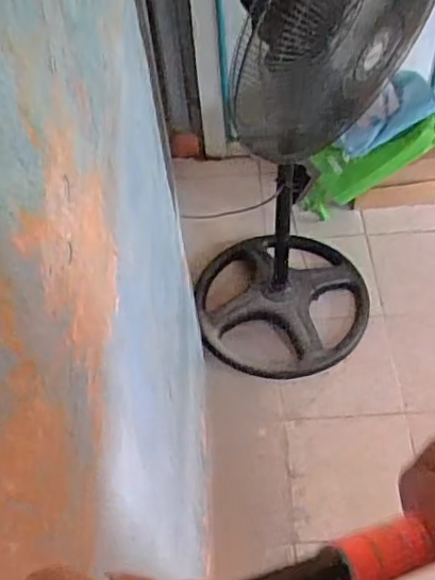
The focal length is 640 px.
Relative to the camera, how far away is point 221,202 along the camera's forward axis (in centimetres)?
170.6

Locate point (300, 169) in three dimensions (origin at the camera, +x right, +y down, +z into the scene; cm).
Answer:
(18.1, -26.0, 139.3)

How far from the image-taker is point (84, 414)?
19.05 inches

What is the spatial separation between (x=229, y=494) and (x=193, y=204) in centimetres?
72.7

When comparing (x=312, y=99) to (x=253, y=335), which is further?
(x=253, y=335)

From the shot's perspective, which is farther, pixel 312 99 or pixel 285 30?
pixel 312 99

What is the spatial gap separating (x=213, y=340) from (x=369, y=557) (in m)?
1.430

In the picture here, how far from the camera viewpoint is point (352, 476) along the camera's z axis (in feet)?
4.743

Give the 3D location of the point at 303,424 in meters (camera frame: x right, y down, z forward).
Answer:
(0.213, 0.332, 1.551)

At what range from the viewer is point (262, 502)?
1407mm

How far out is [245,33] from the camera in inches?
38.60

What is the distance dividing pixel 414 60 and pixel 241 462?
113.8 centimetres

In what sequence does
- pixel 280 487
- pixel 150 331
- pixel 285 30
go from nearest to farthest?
pixel 150 331
pixel 285 30
pixel 280 487

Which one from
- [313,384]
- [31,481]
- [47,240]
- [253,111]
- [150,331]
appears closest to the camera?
[31,481]

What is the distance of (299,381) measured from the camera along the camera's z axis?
1.626 meters

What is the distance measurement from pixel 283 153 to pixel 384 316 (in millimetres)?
684

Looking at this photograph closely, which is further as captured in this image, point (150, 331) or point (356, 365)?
point (356, 365)

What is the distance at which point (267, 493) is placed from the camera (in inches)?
56.10

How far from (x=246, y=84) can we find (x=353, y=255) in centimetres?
91.3

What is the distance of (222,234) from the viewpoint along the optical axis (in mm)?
1885

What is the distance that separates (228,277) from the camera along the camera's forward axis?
1.780 m

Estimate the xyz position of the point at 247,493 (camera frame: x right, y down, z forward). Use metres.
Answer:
(0.068, 0.462, 1.424)

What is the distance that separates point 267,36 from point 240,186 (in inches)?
29.00
